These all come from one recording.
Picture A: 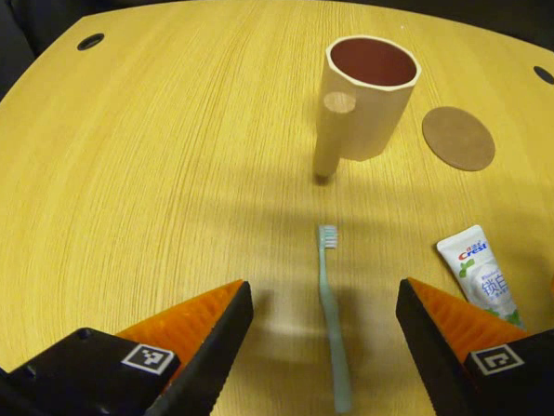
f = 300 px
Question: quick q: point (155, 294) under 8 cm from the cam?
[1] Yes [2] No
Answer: 2

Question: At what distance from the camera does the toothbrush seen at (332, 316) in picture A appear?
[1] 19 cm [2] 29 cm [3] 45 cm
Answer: 1

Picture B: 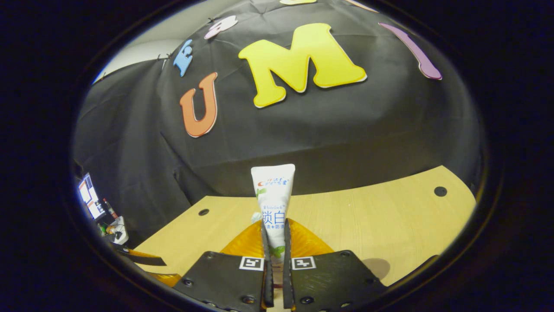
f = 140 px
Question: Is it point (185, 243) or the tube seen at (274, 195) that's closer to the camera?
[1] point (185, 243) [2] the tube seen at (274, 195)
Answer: 2

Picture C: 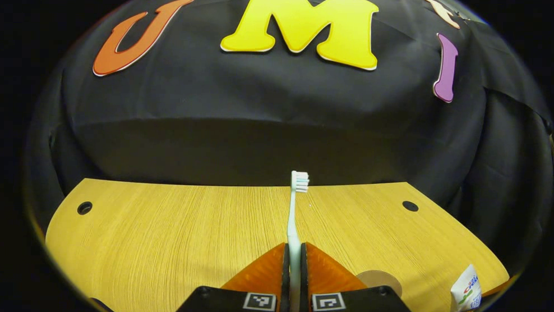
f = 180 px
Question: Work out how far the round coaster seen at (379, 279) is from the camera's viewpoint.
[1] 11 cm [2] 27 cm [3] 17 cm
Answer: 3

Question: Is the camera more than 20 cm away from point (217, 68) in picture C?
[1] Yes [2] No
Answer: 1

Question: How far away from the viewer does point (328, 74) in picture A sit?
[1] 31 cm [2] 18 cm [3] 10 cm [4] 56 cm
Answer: 2

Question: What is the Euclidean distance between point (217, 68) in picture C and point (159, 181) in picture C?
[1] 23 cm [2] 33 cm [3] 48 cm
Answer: 2

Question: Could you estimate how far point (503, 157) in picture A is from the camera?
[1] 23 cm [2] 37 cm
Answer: 1

